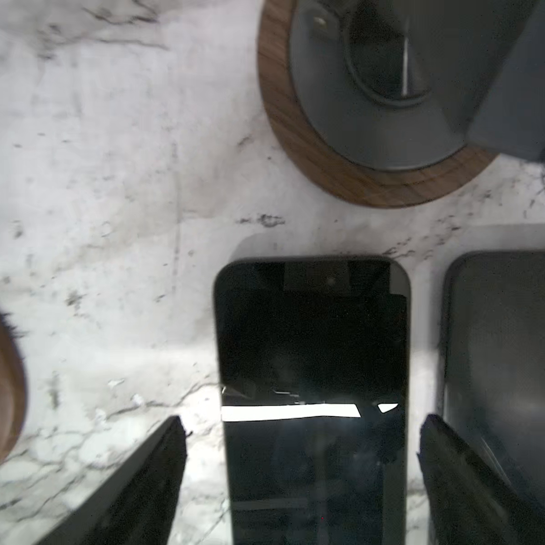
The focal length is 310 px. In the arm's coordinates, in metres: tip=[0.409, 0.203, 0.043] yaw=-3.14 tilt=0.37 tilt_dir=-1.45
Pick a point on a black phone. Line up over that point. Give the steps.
Black phone: at (312, 359)
Where the gripper would land: (299, 394)
Error right in the image ≈ 0.004 m
Error up in the image ≈ 0.013 m
Image right, in the arm's axes = (cos(yaw), sin(yaw)) = (cos(-3.14), sin(-3.14)) = (-1.000, -0.002)
Image up, in the arm's axes = (-sin(yaw), cos(yaw)) = (0.002, -1.000)
Move = error right × image right + error up × image up = 0.004 × (-1.000, -0.002) + 0.013 × (0.002, -1.000) = (-0.004, -0.013) m
Target = tip + move = (0.409, 0.203) + (-0.004, -0.013) = (0.405, 0.190) m
Distance to move = √((-0.004)² + (-0.013)²) = 0.014 m
Lined up before the move (within 0.02 m)? 0.014 < 0.02, so yes
